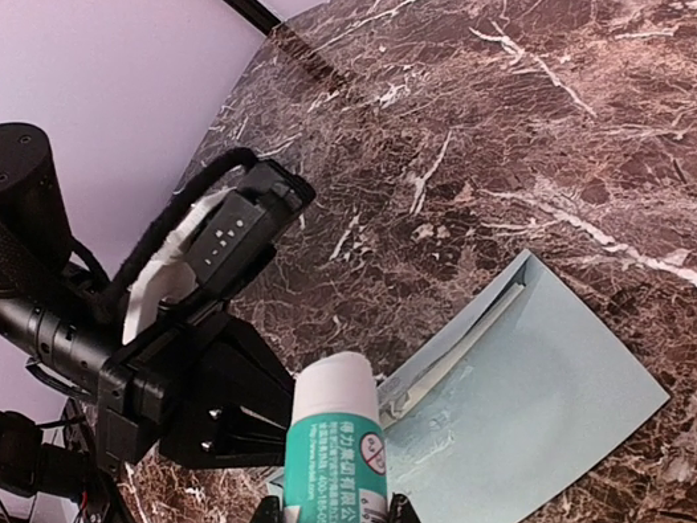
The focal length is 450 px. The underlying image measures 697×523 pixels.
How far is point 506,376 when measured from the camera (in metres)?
0.208

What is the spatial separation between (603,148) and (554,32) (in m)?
0.124

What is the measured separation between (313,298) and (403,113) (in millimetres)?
168

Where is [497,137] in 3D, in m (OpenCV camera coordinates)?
(0.098, -0.082, 0.281)

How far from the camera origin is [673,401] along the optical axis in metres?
0.151

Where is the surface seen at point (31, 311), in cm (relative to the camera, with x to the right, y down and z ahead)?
(-15.3, 2.3, 18.2)

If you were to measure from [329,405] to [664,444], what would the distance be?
15.0cm

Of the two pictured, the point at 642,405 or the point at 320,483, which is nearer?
the point at 320,483

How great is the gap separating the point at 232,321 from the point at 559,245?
16.9cm

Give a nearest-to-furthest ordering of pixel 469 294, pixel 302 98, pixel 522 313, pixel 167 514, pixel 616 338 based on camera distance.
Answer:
pixel 616 338, pixel 522 313, pixel 469 294, pixel 167 514, pixel 302 98

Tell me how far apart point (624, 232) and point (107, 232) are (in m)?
0.675

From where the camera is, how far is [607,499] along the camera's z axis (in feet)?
0.493

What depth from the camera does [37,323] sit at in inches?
7.12

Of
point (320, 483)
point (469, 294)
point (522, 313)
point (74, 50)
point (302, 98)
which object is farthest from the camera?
point (74, 50)

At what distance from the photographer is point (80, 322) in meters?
0.183

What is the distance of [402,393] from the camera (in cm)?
24.3

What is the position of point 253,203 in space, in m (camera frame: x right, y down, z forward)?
(-0.033, -0.020, 0.155)

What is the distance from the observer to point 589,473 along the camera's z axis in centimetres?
16.1

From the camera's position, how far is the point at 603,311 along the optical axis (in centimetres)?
19.0

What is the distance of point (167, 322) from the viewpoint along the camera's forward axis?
0.605ft

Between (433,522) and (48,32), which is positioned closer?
(433,522)

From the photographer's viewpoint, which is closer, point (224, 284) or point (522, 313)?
point (224, 284)

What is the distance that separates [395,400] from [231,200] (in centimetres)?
14.9
